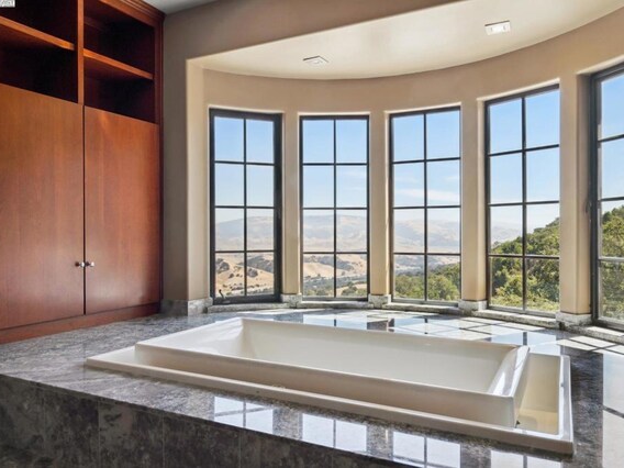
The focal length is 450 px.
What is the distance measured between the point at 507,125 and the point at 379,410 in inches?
99.4

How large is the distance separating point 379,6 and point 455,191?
4.85ft

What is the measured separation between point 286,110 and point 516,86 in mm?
1729

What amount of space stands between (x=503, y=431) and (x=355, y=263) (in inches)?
98.6

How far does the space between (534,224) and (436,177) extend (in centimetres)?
82

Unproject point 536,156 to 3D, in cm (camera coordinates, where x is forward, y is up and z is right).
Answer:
(303, 53, 153)

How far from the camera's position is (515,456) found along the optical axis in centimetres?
118

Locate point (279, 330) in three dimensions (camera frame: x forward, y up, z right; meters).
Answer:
(2.71, -0.57, -0.19)

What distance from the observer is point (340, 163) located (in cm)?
374

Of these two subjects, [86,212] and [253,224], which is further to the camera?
[253,224]

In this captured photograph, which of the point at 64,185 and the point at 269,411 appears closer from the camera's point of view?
the point at 269,411

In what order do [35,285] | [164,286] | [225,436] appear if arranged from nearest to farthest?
[225,436] < [35,285] < [164,286]

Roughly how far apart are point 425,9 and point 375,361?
1969mm

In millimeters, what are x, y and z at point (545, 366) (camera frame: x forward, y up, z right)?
(2003, -596, 1051)

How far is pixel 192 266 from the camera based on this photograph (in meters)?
3.34

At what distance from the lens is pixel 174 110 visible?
3334mm

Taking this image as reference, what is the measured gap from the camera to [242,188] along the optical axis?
12.0 feet

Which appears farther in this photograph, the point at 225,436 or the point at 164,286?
the point at 164,286

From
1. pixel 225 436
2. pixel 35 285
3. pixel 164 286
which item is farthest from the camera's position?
pixel 164 286

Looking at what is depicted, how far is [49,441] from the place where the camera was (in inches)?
71.2

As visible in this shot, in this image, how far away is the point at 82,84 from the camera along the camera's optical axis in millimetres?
2788

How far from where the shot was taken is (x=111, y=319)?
300 cm

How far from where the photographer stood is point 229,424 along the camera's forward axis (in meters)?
1.40
